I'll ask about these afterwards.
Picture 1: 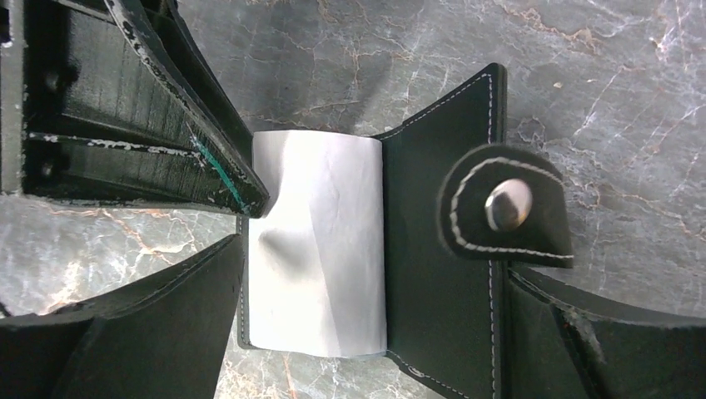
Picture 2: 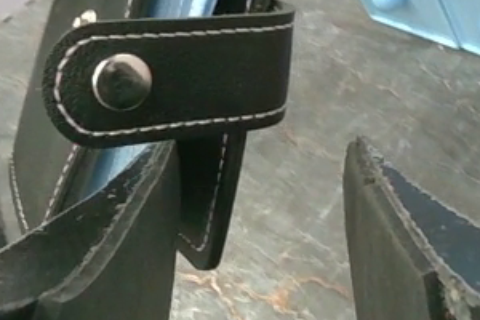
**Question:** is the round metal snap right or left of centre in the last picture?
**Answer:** Left.

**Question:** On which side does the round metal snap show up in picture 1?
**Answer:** Right.

